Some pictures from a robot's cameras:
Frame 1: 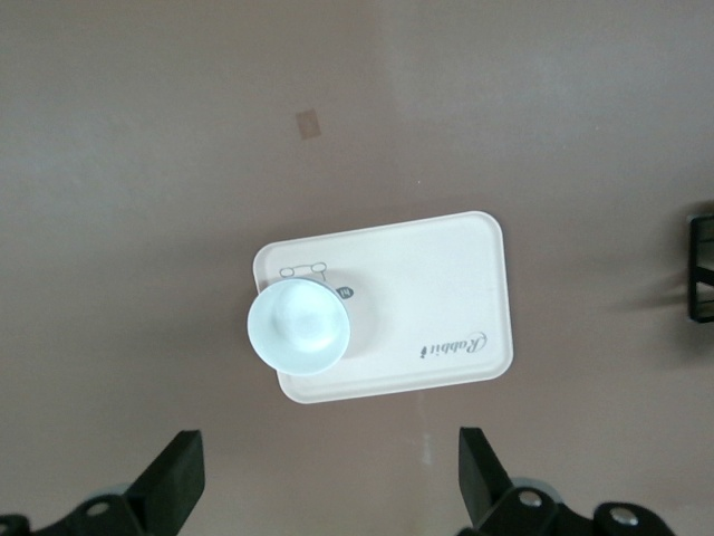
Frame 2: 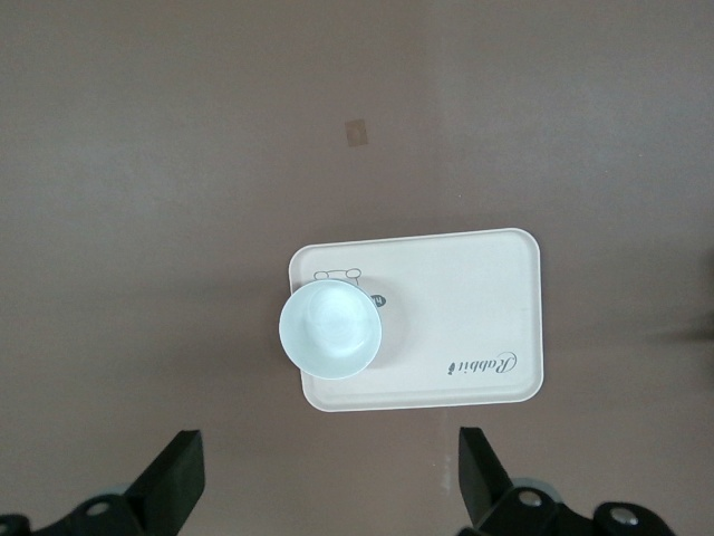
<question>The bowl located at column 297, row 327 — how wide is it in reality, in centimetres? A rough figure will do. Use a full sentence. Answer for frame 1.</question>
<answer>A grasp on the bowl located at column 297, row 327 requires a jaw opening of about 12 centimeters.</answer>
